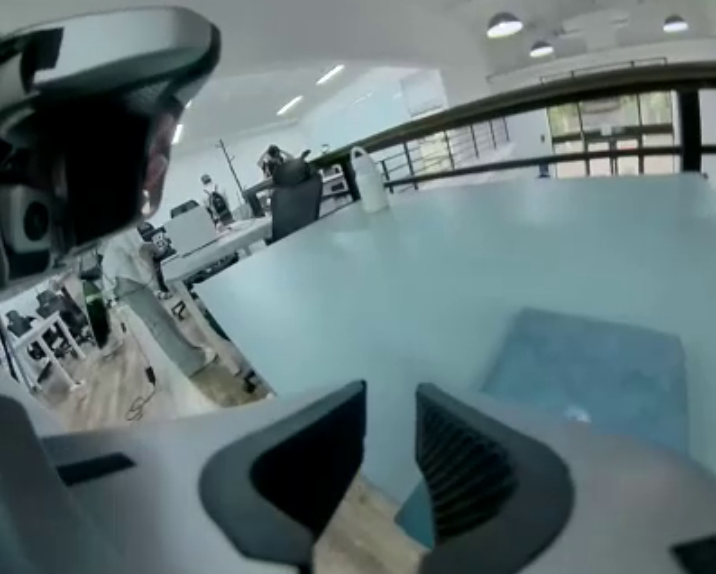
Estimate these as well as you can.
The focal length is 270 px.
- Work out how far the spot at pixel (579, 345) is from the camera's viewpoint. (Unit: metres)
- Roughly 0.200 metres from the viewpoint.
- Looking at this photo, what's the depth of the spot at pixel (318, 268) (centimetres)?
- It's roughly 62.2 centimetres from the lens.
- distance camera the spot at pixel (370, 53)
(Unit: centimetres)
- The spot at pixel (370, 53) sits about 330.5 centimetres away.
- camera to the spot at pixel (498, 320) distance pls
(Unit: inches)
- It's 10.9 inches away.
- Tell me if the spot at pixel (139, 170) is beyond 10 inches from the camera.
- no
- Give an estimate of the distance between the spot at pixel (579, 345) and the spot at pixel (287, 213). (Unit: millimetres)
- Roughly 1499 millimetres.
